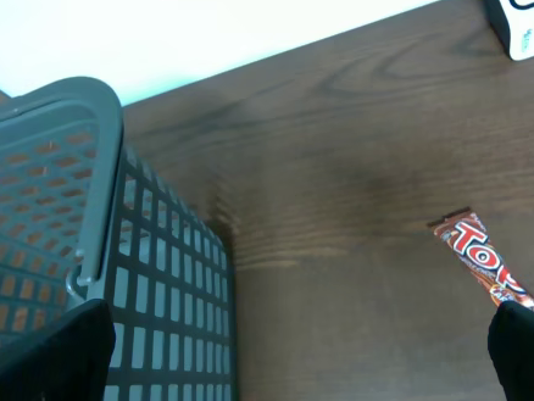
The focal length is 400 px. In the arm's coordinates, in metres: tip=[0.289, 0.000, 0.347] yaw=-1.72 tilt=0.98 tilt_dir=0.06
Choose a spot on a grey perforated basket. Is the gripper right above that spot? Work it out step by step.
Grey perforated basket: pixel (35, 200)
Going straight down, the gripper lands at: (400, 377)
Gap right in the picture ≈ -0.350 m
Gap up in the picture ≈ 0.165 m
Picture right, in the arm's axes = (cos(yaw), sin(yaw)) = (cos(-1.72), sin(-1.72)) = (-0.149, -0.989)
Picture up, in the arm's axes = (-sin(yaw), cos(yaw)) = (0.989, -0.149)
Move = gap right * picture right + gap up * picture up = -0.350 * (-0.149, -0.989) + 0.165 * (0.989, -0.149) = (0.215, 0.322) m
New position = tip + move = (0.289, 0.000) + (0.215, 0.322) = (0.504, 0.322) m
Length of the move = sqrt(0.215^2 + 0.322^2) = 0.387 m
Lined up (within 0.02 m)? 0.387 >= 0.02, so no
